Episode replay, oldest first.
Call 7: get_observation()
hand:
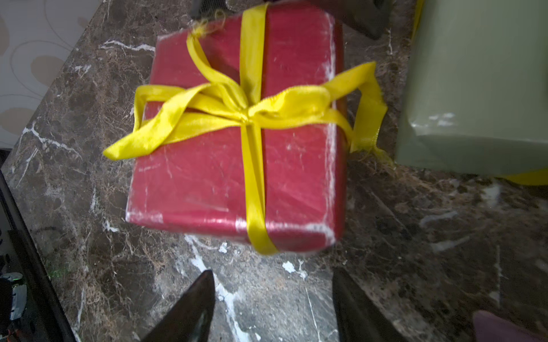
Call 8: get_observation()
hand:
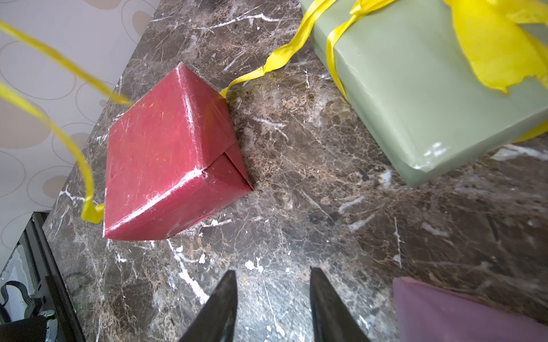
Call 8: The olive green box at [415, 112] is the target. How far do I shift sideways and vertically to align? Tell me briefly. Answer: Shift it 0.080 m to the right and 0.067 m up.
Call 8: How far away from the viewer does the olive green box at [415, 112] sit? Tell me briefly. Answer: 0.108 m.
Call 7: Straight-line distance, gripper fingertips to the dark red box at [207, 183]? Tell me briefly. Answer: 0.056 m in a straight line.
